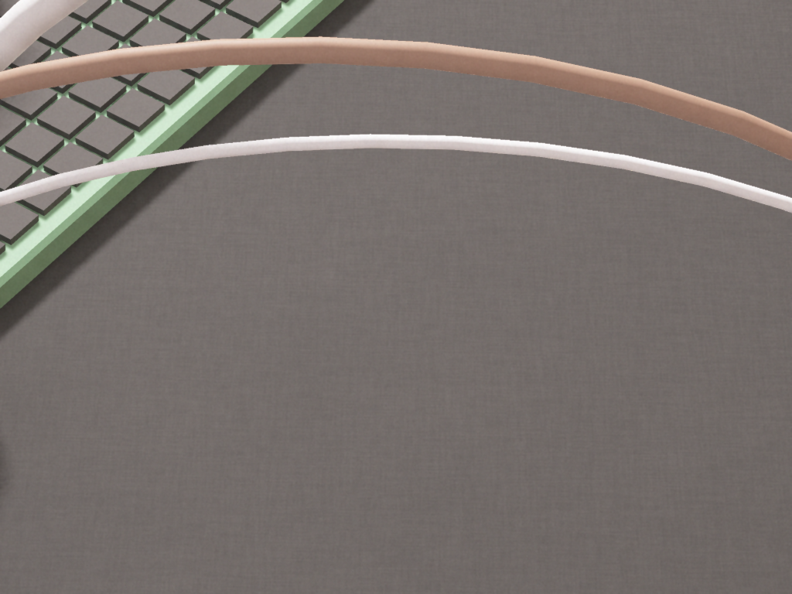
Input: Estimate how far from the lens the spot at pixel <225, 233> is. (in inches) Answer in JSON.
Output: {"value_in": 43.4}
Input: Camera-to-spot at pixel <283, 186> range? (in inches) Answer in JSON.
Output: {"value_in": 44.1}
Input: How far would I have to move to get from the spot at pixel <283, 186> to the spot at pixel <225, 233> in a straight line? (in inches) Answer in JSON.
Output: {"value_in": 1.3}
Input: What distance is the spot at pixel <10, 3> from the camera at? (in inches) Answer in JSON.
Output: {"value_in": 46.0}
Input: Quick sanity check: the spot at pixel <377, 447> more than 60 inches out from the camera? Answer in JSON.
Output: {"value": false}
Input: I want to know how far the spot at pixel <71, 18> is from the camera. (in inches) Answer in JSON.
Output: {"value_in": 45.8}
